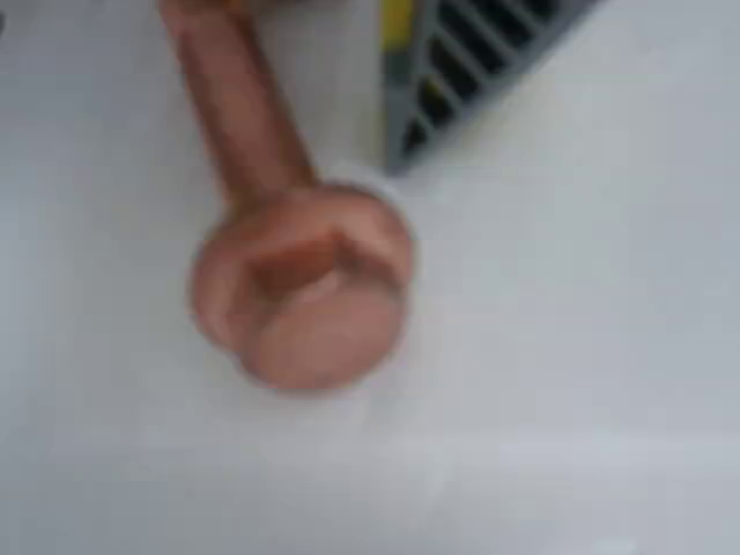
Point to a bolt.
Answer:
[298,290]

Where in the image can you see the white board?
(578, 405)

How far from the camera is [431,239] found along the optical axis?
4.51 inches

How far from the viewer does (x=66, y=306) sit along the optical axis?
10.2 cm

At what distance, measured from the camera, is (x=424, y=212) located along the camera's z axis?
0.113 m
